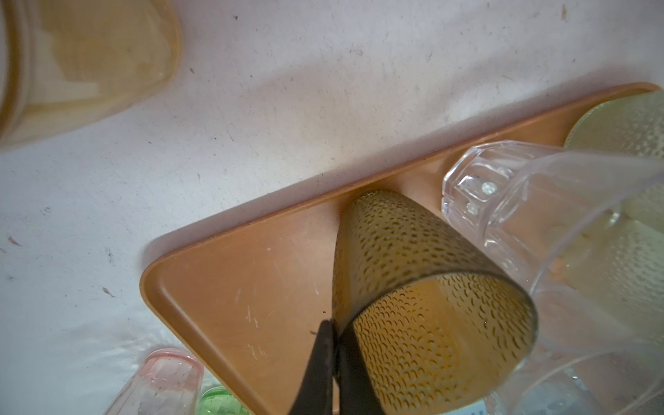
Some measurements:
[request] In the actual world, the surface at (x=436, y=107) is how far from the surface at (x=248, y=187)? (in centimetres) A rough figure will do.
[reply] 13
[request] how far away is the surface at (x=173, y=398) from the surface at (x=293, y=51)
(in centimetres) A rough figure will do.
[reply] 26
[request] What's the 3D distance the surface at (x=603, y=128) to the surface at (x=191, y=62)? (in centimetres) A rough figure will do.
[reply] 26
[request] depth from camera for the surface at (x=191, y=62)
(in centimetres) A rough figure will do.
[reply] 12
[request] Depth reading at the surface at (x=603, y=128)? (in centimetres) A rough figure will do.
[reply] 15
